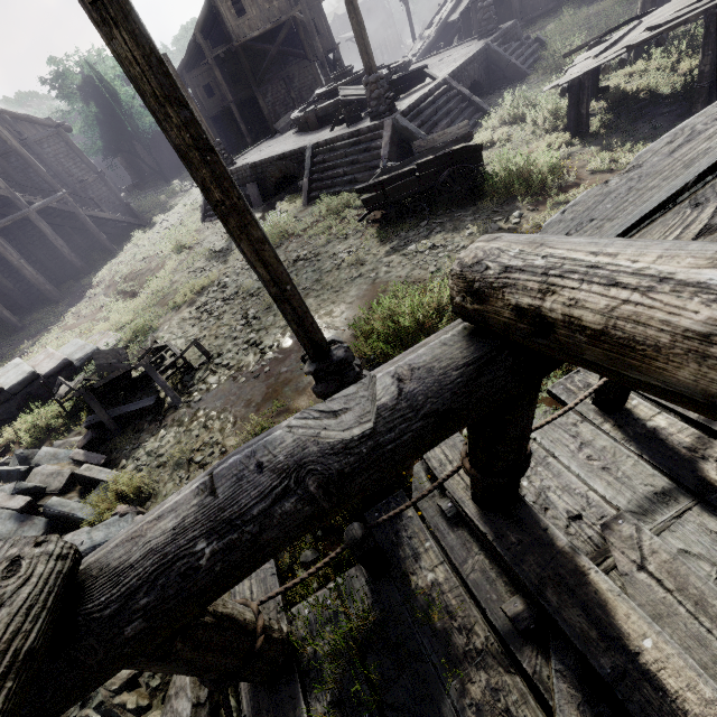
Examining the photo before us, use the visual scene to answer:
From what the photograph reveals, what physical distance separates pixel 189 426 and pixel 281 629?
4.38m

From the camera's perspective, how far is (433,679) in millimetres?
2715

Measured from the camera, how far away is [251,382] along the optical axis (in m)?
6.76

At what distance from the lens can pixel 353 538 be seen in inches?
110

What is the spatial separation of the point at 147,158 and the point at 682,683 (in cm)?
5148

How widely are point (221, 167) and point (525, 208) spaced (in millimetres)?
6672

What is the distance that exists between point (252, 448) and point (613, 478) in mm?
3162

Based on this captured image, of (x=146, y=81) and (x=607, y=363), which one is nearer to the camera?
(x=607, y=363)

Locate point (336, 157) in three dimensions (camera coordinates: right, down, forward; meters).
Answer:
(-0.79, -7.23, 12.89)

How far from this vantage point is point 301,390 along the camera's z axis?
238 inches

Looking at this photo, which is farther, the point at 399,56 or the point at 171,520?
the point at 399,56

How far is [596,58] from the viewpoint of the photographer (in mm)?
8203

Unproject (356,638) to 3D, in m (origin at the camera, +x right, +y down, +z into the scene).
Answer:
(-0.01, 2.25, 2.88)

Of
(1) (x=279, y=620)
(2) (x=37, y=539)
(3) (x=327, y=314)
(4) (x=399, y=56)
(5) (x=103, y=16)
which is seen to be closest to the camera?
(2) (x=37, y=539)

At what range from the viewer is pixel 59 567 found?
1.39 meters

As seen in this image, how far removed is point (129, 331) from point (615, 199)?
12219 millimetres

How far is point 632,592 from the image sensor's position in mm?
2537

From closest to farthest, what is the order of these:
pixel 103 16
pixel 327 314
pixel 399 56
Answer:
pixel 103 16 < pixel 327 314 < pixel 399 56

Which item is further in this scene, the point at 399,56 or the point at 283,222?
the point at 399,56

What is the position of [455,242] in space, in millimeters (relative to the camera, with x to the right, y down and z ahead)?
(2057, -2461, 7609)

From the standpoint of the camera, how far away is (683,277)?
2.71 feet

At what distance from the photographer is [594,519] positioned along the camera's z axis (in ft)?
9.78

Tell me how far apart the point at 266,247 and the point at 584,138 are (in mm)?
9171
